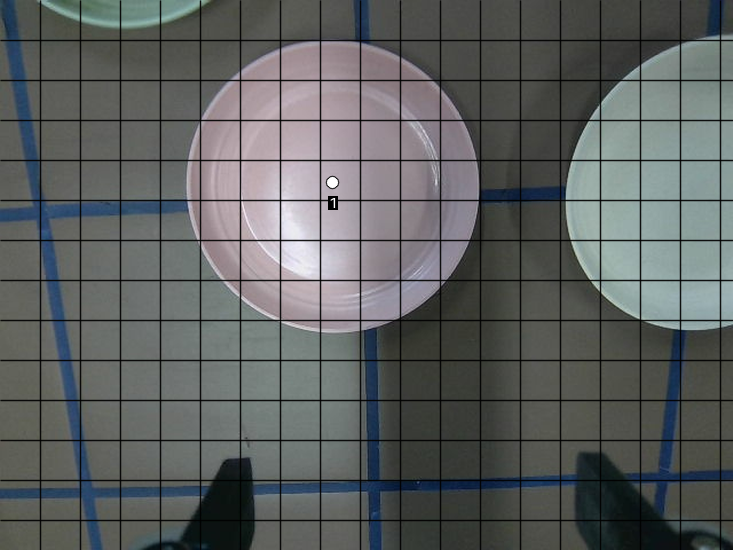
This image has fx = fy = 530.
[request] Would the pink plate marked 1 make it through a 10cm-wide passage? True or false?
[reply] False.
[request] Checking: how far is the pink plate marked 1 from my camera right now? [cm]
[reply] 38.7cm.
